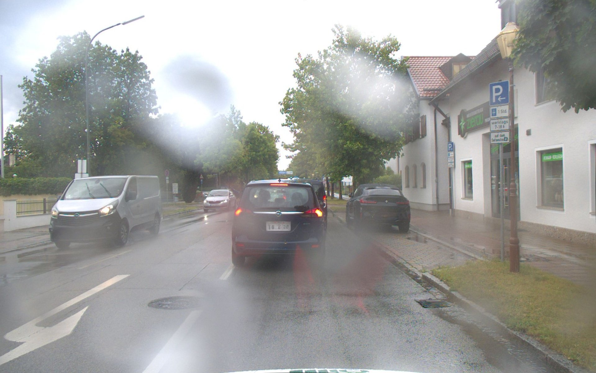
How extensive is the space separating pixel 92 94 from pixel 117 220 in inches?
809

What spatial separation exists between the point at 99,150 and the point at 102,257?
2355cm

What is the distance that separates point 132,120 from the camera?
32.4 meters

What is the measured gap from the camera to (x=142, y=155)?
3180 centimetres

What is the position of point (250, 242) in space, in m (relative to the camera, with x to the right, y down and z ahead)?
(-0.95, 1.01, 8.96)

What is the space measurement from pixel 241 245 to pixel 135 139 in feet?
83.9

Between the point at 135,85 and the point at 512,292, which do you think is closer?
the point at 512,292

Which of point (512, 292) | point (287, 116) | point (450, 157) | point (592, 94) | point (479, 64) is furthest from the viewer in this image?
point (287, 116)

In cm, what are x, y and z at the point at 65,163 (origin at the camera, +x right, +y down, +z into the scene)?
(-1377, -113, 2899)

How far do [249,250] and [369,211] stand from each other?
8.77 metres

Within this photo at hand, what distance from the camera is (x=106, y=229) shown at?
45.1ft

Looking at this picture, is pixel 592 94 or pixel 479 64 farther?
pixel 479 64

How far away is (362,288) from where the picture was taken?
764 cm

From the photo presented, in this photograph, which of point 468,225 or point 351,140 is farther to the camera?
point 351,140

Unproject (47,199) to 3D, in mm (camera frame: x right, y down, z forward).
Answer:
(-11928, 690, 23461)

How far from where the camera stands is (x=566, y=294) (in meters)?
6.85

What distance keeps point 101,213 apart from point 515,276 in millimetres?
10640

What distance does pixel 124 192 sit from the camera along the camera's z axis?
609 inches

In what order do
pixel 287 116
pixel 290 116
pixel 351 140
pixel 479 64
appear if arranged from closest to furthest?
pixel 479 64, pixel 351 140, pixel 290 116, pixel 287 116

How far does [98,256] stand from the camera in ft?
38.1

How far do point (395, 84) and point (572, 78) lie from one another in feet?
84.7

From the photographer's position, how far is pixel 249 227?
8917 millimetres

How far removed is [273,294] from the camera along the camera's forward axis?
8802 mm
